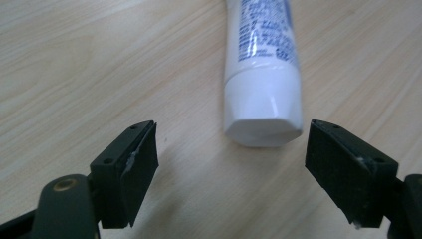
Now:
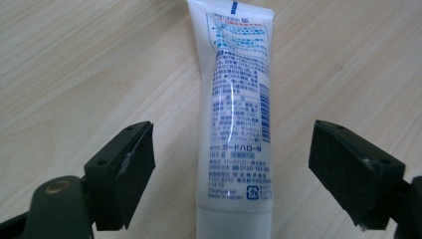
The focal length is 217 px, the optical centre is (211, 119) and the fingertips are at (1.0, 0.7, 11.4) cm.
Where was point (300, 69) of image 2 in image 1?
[315, 11]
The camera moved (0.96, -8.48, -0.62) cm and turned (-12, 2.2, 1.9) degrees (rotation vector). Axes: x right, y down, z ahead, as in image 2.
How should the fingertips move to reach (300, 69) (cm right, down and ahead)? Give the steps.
Match in image 1: (315, 11)
Lens distortion: small
Without the rotation = (315, 11) rotated by (12, -2.2, -1.9) degrees = (314, -54)
Shift in y = -54 - 69 = -123 px
Pixels from centre = -54 - 119 = -173 px
Depth = (focal length × move down - pixels from centre × move ahead) / shift = (217 × (-8.48) - (-173) × (-0.62)) / (-123) = (-1840.16 - 107.26) / (-123) = -1947.42 / (-123) = 15.8 cm
Right of the camera = (x - centre x) × depth / focal length = (300 - 211) × 15.8 / 217 = 6.5 cm
Down from the camera = (y - centre y) × depth / focal length = (69 - 119) × 15.8 / 217 = -3.6 cm
From the fingertips = (right, down, depth) - fingertips = (6.5, -3.6, 15.8) - (1.0, 0.7, 11.4) = (5.5, -4.3, 4.4) cm
Would the fingertips close on that exact spot? no
